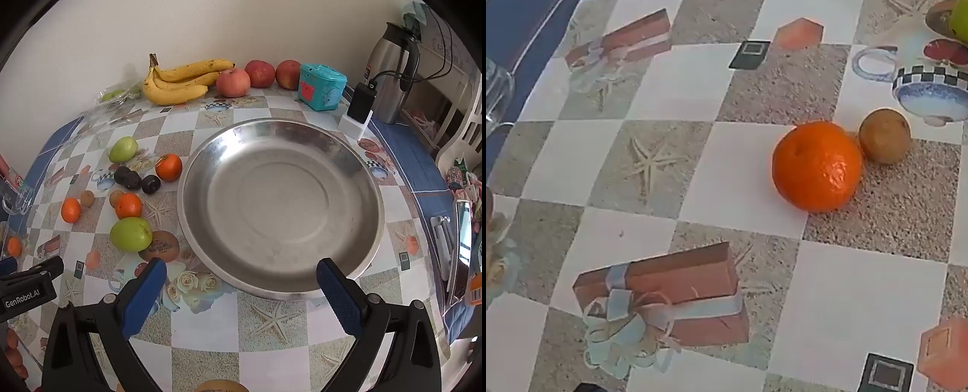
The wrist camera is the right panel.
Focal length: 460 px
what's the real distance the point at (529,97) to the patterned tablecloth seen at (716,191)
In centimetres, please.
21.2
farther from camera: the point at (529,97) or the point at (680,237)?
point at (529,97)
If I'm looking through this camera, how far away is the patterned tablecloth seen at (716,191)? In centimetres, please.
23.8
